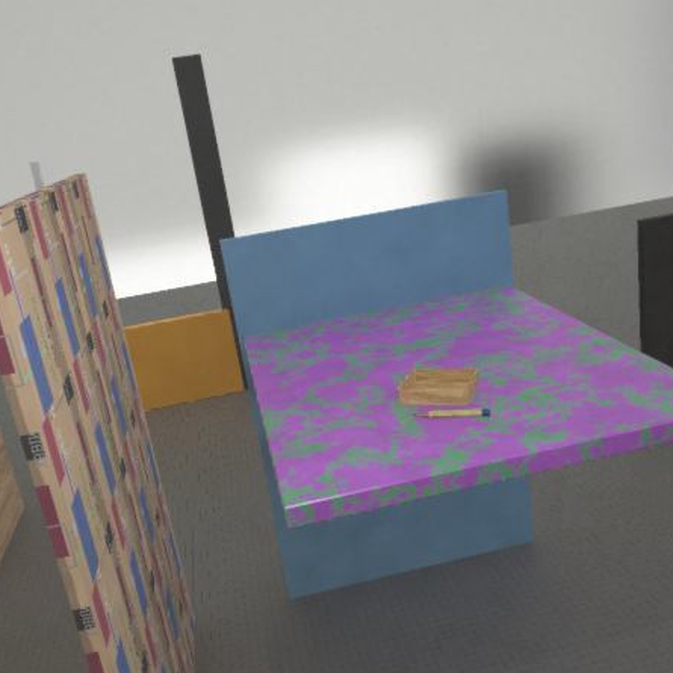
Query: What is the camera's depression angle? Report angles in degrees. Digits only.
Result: 17
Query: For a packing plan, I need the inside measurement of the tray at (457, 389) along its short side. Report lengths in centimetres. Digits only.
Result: 8.3
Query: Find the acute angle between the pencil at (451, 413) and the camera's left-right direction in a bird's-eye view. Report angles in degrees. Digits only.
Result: 14
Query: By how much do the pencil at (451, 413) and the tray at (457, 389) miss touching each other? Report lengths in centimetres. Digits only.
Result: 3.5
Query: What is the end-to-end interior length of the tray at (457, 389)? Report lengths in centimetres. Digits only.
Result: 10.2
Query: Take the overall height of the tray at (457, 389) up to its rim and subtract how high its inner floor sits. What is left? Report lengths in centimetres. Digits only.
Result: 2.2
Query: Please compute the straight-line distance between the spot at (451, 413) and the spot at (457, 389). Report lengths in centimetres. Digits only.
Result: 10.3
